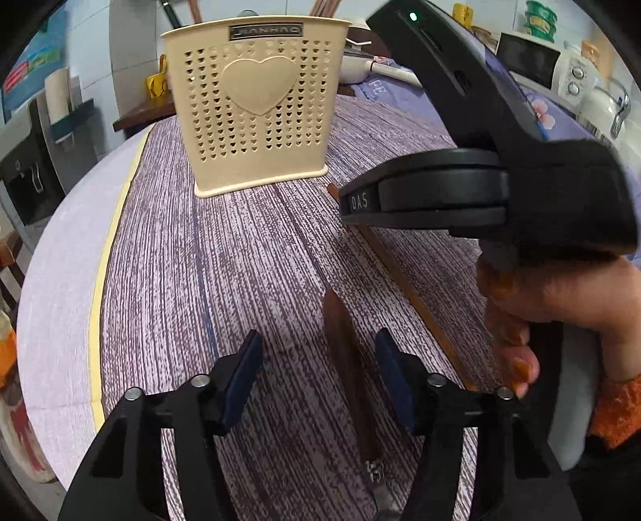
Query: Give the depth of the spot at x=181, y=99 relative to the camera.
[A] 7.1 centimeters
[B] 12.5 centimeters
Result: B
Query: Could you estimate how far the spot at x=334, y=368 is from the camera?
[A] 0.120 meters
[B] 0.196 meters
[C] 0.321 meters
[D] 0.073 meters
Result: A
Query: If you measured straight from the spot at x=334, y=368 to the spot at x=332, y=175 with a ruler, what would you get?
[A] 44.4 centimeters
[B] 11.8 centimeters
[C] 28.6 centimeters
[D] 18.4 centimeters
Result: D
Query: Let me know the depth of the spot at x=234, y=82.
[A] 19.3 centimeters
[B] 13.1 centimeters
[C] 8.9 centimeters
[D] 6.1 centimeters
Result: B
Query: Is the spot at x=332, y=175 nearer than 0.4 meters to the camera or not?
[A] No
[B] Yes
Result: B
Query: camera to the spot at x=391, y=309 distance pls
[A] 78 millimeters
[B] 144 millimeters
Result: B
